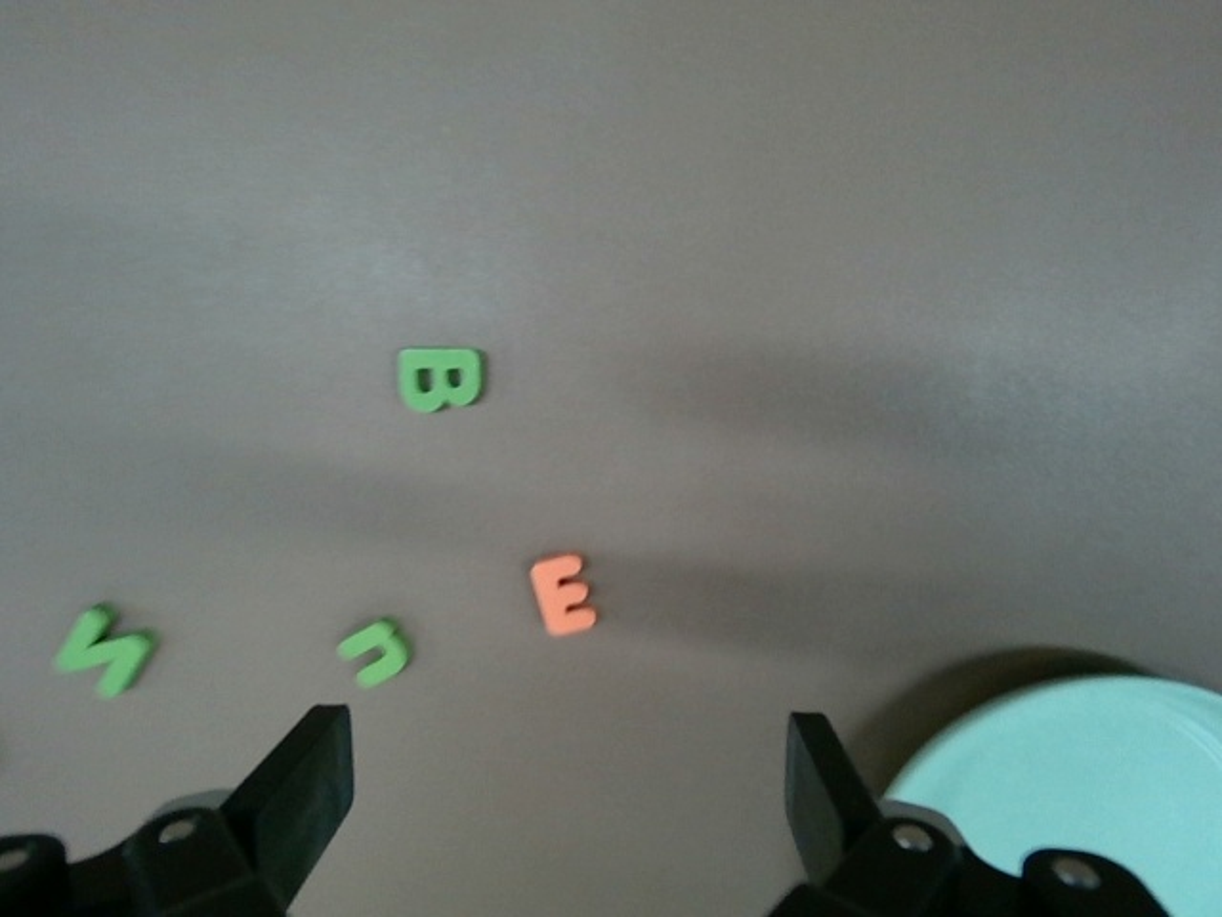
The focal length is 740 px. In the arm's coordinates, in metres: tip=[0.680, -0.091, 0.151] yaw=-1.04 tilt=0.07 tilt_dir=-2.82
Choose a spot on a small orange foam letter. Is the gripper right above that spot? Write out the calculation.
Small orange foam letter: at (562, 597)
Where the gripper would land: (597, 563)
Error right in the picture ≈ -0.014 m
Error up in the picture ≈ -0.012 m
Picture right, in the arm's axes = (cos(yaw), sin(yaw)) = (cos(-1.04), sin(-1.04)) = (0.506, -0.862)
Picture up, in the arm's axes = (-sin(yaw), cos(yaw)) = (0.862, 0.506)
Move = error right × picture right + error up × picture up = -0.014 × (0.506, -0.862) + (-0.012) × (0.862, 0.506) = (-0.017, 0.006) m
Goal = tip + move = (0.680, -0.091) + (-0.017, 0.006) = (0.663, -0.085) m
Length of the move = √((-0.017)² + 0.006²) = 0.018 m
Lined up (within 0.02 m)? 0.018 < 0.02, so yes
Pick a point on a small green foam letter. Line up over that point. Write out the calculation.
Small green foam letter: at (440, 377)
Where the gripper would land: (597, 563)
Error right in the picture ≈ -0.060 m
Error up in the picture ≈ 0.078 m
Picture right, in the arm's axes = (cos(yaw), sin(yaw)) = (cos(-1.04), sin(-1.04)) = (0.506, -0.862)
Picture up, in the arm's axes = (-sin(yaw), cos(yaw)) = (0.862, 0.506)
Move = error right × picture right + error up × picture up = -0.060 × (0.506, -0.862) + 0.078 × (0.862, 0.506) = (0.037, 0.091) m
Goal = tip + move = (0.680, -0.091) + (0.037, 0.091) = (0.717, 0.000) m
Length of the move = √(0.037² + 0.091²) = 0.098 m
Lined up to begin with (within 0.02 m)? 0.098 ≥ 0.02, so no
